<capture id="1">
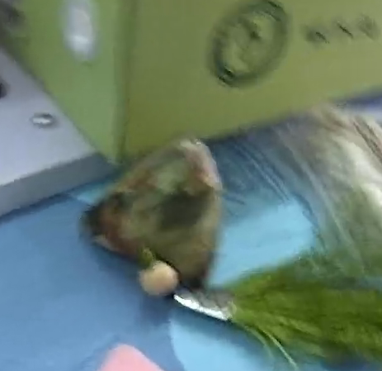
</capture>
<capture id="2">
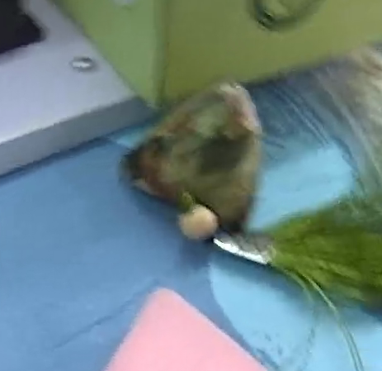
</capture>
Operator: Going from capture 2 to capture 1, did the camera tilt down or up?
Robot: Up
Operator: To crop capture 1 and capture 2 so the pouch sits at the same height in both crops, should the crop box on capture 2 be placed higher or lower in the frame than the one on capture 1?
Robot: Higher
